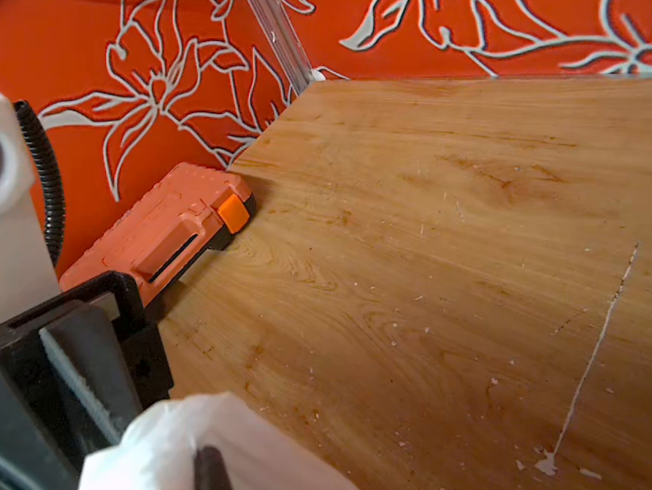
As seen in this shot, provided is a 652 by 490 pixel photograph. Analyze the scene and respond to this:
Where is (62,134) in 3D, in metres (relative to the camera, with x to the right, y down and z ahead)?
(-0.391, -0.152, 0.653)

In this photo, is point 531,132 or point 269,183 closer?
point 531,132

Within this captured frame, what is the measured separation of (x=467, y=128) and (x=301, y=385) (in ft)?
1.097

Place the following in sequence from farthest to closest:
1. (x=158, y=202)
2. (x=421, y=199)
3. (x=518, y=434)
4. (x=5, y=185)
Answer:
(x=158, y=202), (x=421, y=199), (x=518, y=434), (x=5, y=185)

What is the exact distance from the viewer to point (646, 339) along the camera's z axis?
38.5 centimetres

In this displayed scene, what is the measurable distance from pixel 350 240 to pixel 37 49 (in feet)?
1.628

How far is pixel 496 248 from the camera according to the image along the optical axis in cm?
47.9

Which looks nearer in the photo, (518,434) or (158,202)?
(518,434)

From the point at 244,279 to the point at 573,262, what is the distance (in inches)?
12.48

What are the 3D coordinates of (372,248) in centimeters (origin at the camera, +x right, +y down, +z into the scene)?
(4.2, 0.1, 54.0)

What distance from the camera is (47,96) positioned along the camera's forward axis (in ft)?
2.052

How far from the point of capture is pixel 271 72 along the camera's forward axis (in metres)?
0.880

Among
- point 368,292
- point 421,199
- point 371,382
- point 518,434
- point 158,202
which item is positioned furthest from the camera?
point 158,202

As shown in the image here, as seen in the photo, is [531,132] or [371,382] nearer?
[371,382]

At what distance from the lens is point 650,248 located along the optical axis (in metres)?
0.427

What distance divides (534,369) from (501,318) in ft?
0.148

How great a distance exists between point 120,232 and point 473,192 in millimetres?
460

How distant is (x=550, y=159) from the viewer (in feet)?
1.722

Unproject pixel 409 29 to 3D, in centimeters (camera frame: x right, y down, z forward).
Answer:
(10.8, -28.0, 71.1)

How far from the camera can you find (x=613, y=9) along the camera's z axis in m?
0.553

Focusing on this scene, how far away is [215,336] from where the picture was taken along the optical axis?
0.543 m

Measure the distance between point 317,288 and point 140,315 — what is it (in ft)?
1.257

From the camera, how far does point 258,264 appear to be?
595 mm
